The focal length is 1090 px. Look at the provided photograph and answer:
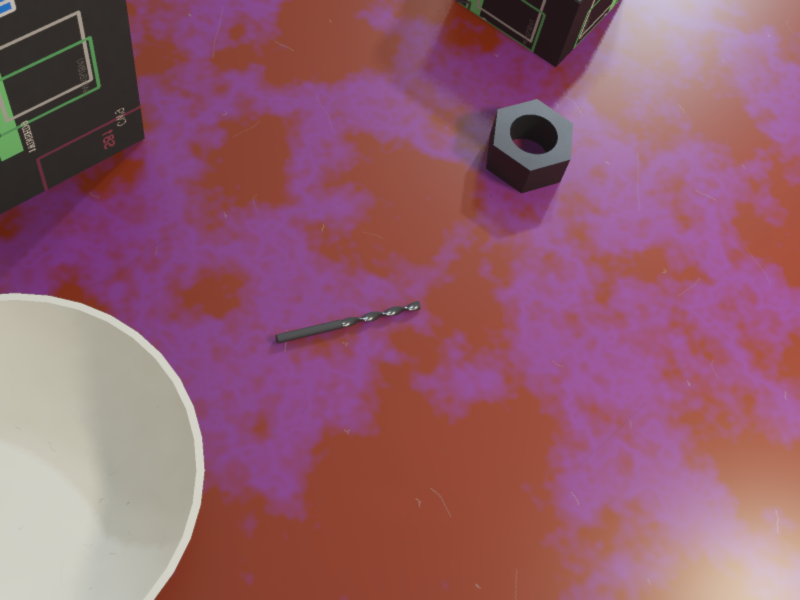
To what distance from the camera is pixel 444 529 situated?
0.46m

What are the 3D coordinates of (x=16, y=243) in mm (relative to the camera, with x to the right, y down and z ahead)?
(-175, -26, 499)

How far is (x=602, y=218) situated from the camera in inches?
21.47

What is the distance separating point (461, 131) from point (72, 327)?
0.22 meters

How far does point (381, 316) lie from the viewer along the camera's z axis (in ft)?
1.65

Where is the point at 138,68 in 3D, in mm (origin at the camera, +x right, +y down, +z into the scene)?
(-132, -117, 553)

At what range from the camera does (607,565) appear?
46.2 cm

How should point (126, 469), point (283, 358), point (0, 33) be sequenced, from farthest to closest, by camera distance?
point (283, 358) > point (126, 469) > point (0, 33)

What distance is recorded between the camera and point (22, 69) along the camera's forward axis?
441 mm

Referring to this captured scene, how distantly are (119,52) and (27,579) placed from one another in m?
0.22

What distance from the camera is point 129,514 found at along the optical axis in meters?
0.44

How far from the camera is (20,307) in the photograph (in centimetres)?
45.0

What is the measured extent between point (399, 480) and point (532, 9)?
0.26m

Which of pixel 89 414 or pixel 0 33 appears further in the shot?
pixel 89 414

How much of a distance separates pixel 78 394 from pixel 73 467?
3.1 cm

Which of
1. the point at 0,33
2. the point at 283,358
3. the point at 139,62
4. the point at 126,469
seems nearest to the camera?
the point at 0,33

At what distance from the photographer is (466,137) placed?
21.99 inches

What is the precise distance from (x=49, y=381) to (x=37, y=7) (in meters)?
0.15

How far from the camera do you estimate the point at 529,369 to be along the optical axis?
0.50m

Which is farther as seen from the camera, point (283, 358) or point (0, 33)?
point (283, 358)

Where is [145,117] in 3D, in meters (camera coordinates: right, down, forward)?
(-0.126, -0.090, 0.540)

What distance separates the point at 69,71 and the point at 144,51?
4.09 inches

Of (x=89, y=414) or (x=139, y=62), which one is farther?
(x=139, y=62)
